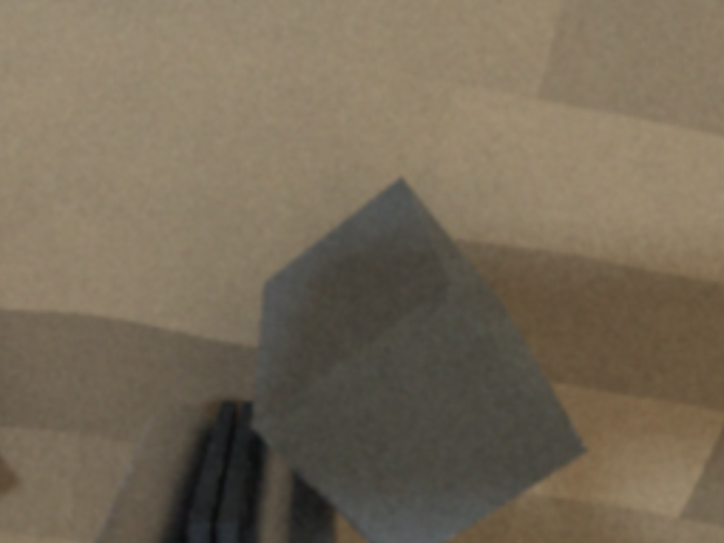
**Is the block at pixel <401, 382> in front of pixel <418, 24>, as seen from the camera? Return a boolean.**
true

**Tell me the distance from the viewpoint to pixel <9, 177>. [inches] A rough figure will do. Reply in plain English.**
Depth: 5 inches.

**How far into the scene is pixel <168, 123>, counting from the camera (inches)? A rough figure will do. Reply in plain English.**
Looks like 5 inches.

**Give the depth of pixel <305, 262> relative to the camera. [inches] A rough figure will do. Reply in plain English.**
Maybe 5 inches.

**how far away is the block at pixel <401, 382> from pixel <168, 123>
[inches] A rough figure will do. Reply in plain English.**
I get 2 inches.

